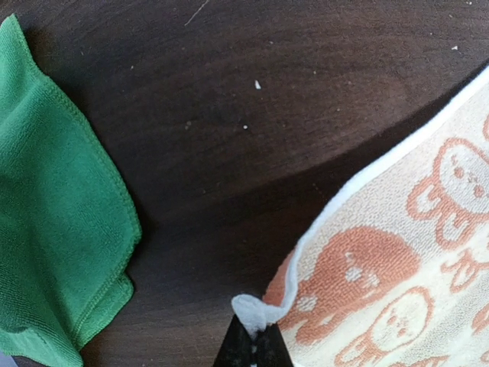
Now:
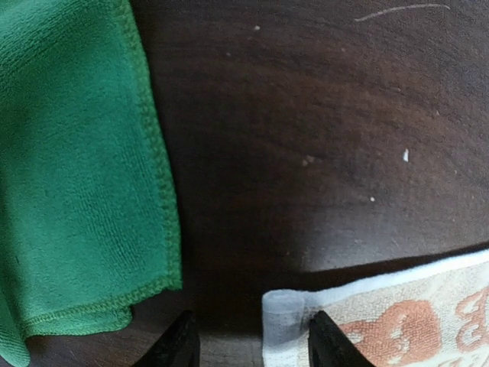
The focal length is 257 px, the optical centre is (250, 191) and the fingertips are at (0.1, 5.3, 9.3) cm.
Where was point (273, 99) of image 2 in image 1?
[154, 101]
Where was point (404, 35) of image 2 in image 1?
[222, 10]
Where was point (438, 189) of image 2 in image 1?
[303, 94]
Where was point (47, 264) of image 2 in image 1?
[71, 268]
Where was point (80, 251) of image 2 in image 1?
[85, 245]
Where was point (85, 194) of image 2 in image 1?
[77, 206]
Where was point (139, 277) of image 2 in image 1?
[122, 247]
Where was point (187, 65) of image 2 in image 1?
[106, 108]
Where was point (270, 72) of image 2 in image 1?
[147, 87]
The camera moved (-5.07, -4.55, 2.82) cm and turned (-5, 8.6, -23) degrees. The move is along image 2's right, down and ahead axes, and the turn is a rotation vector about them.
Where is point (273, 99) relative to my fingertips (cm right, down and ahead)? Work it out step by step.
Same point in image 1: (154, 101)
Lens distortion: too large to triangulate
Estimated depth ≈ 8.2 cm
Right of the camera = (x - centre x) · depth / focal length = (273 - 250) · 8.2 / 257 = 0.7 cm
Down from the camera = (y - centre y) · depth / focal length = (99 - 191) · 8.2 / 257 = -2.9 cm
From the fingertips = (right, down, depth) - fingertips = (0.7, -2.9, 8.2) - (0.1, 5.3, 9.3) = (0.6, -8.2, -1.1) cm
Between the fingers? no
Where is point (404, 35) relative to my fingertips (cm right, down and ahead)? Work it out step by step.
Same point in image 1: (222, 10)
Lens distortion: too large to triangulate
Estimated depth ≈ 7.6 cm
Right of the camera ≈ 6.0 cm
Down from the camera ≈ -6.1 cm
From the fingertips = (right, down, depth) - fingertips = (6.0, -6.1, 7.6) - (0.1, 5.3, 9.3) = (5.9, -11.4, -1.7) cm
Between the fingers? no
